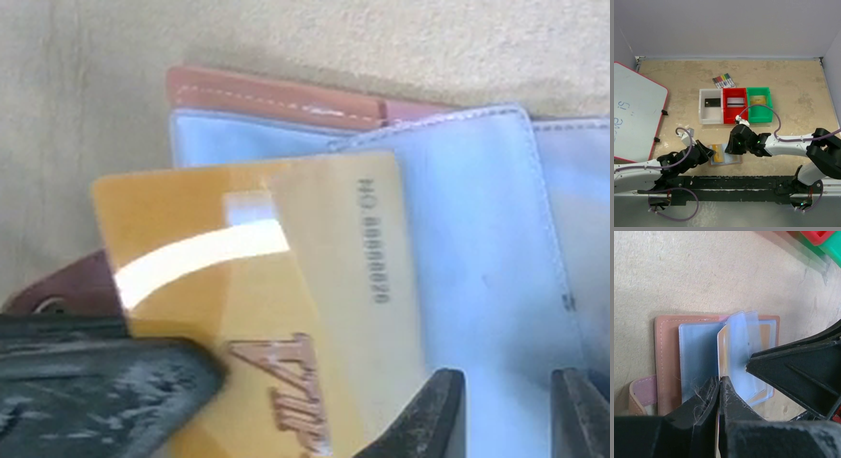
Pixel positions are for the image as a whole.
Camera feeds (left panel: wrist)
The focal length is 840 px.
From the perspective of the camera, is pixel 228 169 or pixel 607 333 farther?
pixel 228 169

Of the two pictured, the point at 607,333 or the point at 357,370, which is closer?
the point at 607,333

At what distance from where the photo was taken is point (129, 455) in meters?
0.169

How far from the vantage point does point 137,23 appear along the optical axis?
20.5 centimetres

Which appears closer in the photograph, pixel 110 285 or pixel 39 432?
pixel 39 432

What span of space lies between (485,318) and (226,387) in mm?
54

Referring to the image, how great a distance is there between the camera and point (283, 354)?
0.168 meters

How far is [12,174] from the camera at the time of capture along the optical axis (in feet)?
0.878

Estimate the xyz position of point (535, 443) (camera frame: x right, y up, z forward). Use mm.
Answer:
(44, -42, 155)

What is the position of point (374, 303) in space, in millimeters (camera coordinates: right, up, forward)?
(14, -14, 163)

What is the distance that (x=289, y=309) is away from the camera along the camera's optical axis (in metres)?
0.165

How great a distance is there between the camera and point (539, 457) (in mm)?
156

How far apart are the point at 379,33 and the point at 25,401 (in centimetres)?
9.2

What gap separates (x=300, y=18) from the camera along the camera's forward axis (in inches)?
6.69

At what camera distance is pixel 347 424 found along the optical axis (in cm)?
17.1

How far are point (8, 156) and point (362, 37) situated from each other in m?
0.141

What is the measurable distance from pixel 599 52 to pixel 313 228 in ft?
0.204
